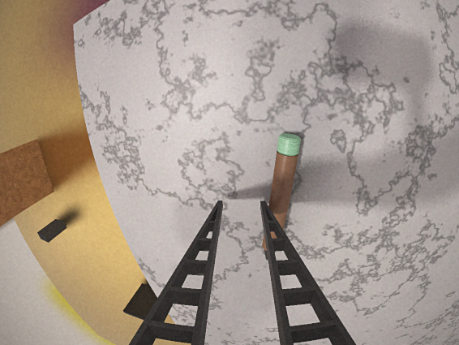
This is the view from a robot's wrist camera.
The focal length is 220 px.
| fingertip line-up move for the marker (meters; positive means right and up) | [+0.026, +0.024] |
| the surface at x=180, y=26 forward separation from the gripper tips along the approach axis (meters) | 0.009 |
| end effector tip to the surface at x=203, y=156 distance (meters) | 0.044 |
| delta to the surface at x=109, y=36 (gripper frame) (meters; count right and up and forward as positive) | [-0.108, +0.132, +0.022] |
